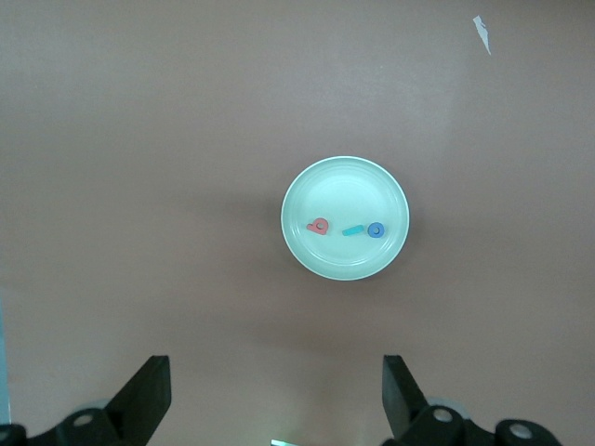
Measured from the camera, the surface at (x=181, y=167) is 60.3 centimeters away.
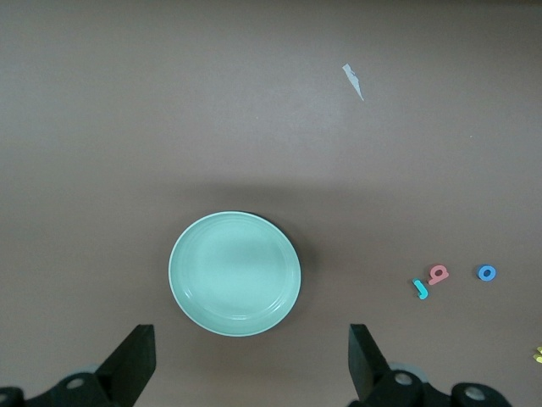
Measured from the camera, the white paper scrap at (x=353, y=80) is 45.6 centimeters away.
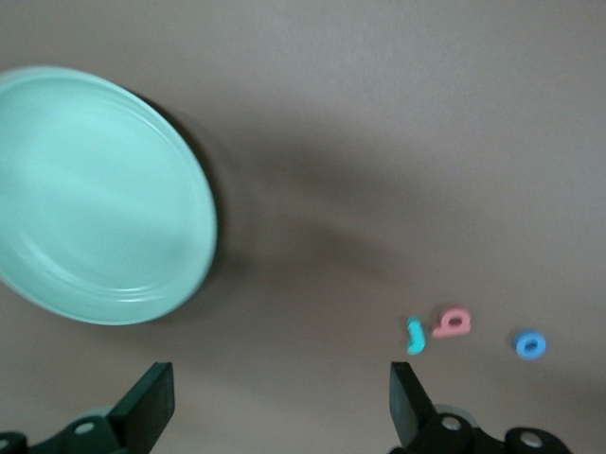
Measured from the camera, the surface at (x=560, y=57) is 24.3 centimeters away.
